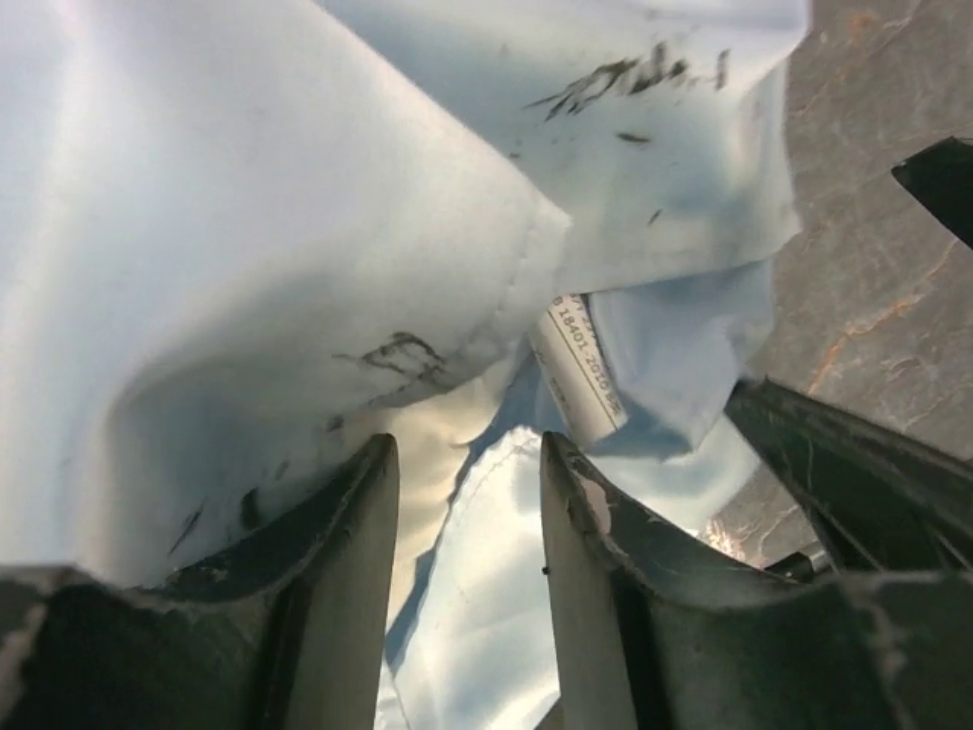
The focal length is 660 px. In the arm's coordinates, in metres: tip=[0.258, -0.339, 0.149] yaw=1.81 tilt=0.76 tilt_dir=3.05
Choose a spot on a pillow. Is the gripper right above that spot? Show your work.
Pillow: at (432, 472)
Going straight down, the gripper lands at: (449, 432)
Offset right in the picture: about -0.004 m
Offset up in the picture: about -0.011 m
Picture right, in the arm's axes = (cos(yaw), sin(yaw)) = (cos(1.81), sin(1.81)) = (-0.237, 0.972)
Picture up, in the arm's axes = (-sin(yaw), cos(yaw)) = (-0.972, -0.237)
Move = offset right * picture right + offset up * picture up = -0.004 * (-0.237, 0.972) + (-0.011) * (-0.972, -0.237) = (0.012, -0.001) m
Target = tip + move = (0.258, -0.339) + (0.012, -0.001) = (0.270, -0.340) m
Distance to move = sqrt(0.012^2 + (-0.001)^2) = 0.012 m
Lined up (within 0.02 m)? 0.012 < 0.02, so yes
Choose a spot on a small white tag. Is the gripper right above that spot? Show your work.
Small white tag: at (576, 365)
Going straight down, the gripper lands at: (449, 432)
Offset right in the picture: about 0.019 m
Offset up in the picture: about 0.021 m
Picture right, in the arm's axes = (cos(yaw), sin(yaw)) = (cos(1.81), sin(1.81)) = (-0.237, 0.972)
Picture up, in the arm's axes = (-sin(yaw), cos(yaw)) = (-0.972, -0.237)
Move = offset right * picture right + offset up * picture up = 0.019 * (-0.237, 0.972) + 0.021 * (-0.972, -0.237) = (-0.025, 0.013) m
Target = tip + move = (0.258, -0.339) + (-0.025, 0.013) = (0.233, -0.326) m
Distance to move = sqrt((-0.025)^2 + 0.013^2) = 0.028 m
Lined up (within 0.02 m)? 0.028 >= 0.02, so no
